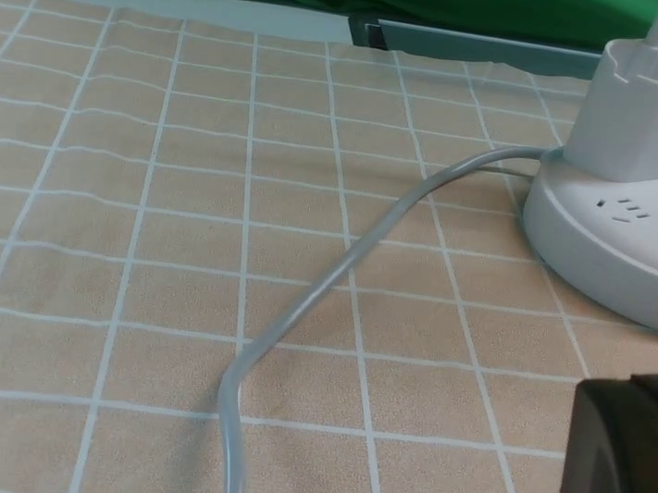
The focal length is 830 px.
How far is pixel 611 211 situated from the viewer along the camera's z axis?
392 millimetres

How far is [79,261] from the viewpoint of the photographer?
13.36 inches

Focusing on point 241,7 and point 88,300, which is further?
point 241,7

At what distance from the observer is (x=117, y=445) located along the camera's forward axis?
0.896 ft

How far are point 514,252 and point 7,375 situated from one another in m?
0.235

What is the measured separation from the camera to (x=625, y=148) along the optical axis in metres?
0.408

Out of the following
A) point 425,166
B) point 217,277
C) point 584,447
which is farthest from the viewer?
point 425,166

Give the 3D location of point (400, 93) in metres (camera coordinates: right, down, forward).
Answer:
(0.044, -0.095, 0.518)

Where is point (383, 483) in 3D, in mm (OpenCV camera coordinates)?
(18, 79, 282)

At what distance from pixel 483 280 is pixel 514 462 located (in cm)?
10.2

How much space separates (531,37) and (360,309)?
1.176ft

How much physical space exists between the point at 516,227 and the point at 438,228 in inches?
1.75

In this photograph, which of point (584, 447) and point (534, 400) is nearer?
point (584, 447)

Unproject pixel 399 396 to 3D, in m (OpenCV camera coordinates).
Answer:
(0.026, 0.056, 0.315)

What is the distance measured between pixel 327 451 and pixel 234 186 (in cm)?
15.8

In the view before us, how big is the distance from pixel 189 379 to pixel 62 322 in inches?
2.12

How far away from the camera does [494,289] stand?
14.90 inches

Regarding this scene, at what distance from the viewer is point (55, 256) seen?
339mm

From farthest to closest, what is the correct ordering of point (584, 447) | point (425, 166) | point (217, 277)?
point (425, 166), point (217, 277), point (584, 447)

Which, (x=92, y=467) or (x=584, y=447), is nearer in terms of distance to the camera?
(x=584, y=447)

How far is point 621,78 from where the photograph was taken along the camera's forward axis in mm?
409

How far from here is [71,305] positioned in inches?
12.55

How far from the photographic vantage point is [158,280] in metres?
0.339
